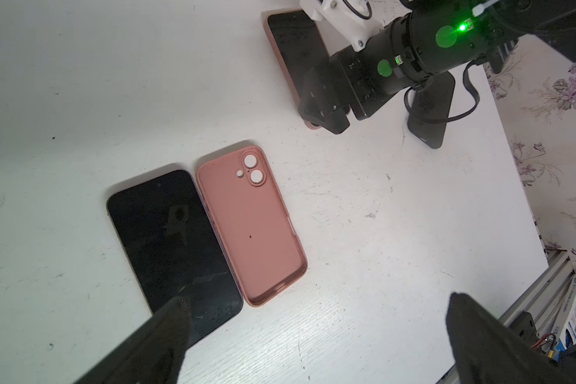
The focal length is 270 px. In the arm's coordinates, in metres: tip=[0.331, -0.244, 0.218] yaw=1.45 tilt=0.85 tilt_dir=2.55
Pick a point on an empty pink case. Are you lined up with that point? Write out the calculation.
Empty pink case: at (251, 225)
Going straight down, the gripper lands at: (230, 262)
Error right in the picture: about 0.019 m
Error up in the picture: about 0.036 m
Picture right, in the arm's axes = (cos(yaw), sin(yaw)) = (cos(1.45), sin(1.45)) = (0.121, 0.993)
Picture up, in the arm's axes = (-sin(yaw), cos(yaw)) = (-0.993, 0.121)
Move = error right * picture right + error up * picture up = 0.019 * (0.121, 0.993) + 0.036 * (-0.993, 0.121) = (-0.033, 0.023) m
Target = tip + move = (0.331, -0.244) + (-0.033, 0.023) = (0.298, -0.221) m
Length of the move = sqrt((-0.033)^2 + 0.023^2) = 0.040 m
Lined up (within 0.02 m)? 0.040 >= 0.02, so no
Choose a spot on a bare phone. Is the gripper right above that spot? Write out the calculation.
Bare phone: at (174, 241)
Going straight down, the gripper lands at: (230, 262)
Error right in the picture: about -0.054 m
Error up in the picture: about 0.021 m
Picture right, in the arm's axes = (cos(yaw), sin(yaw)) = (cos(1.45), sin(1.45)) = (0.121, 0.993)
Picture up, in the arm's axes = (-sin(yaw), cos(yaw)) = (-0.993, 0.121)
Move = error right * picture right + error up * picture up = -0.054 * (0.121, 0.993) + 0.021 * (-0.993, 0.121) = (-0.027, -0.051) m
Target = tip + move = (0.331, -0.244) + (-0.027, -0.051) = (0.304, -0.295) m
Length of the move = sqrt((-0.027)^2 + (-0.051)^2) = 0.058 m
Lined up (within 0.02 m)? 0.058 >= 0.02, so no
